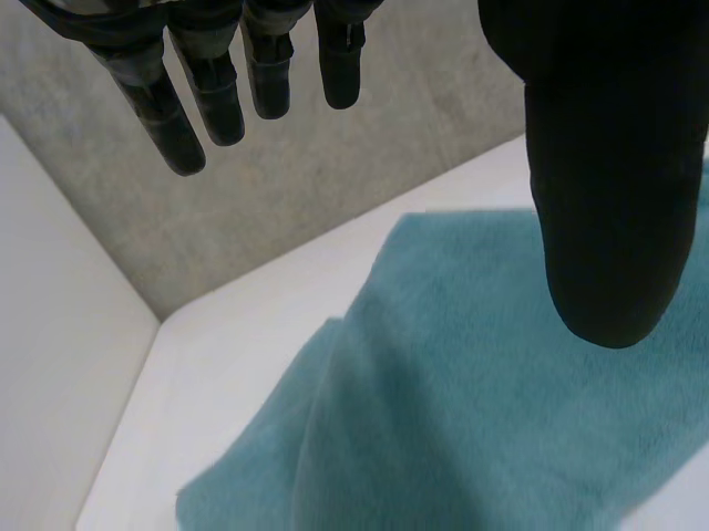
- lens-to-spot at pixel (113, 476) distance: 413 mm.
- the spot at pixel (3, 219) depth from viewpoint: 491 mm.
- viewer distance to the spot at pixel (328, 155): 704 mm.
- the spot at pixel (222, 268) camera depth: 736 mm.
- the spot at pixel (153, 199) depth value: 674 mm.
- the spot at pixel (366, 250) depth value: 623 mm.
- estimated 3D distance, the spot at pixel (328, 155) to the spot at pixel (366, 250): 187 mm.
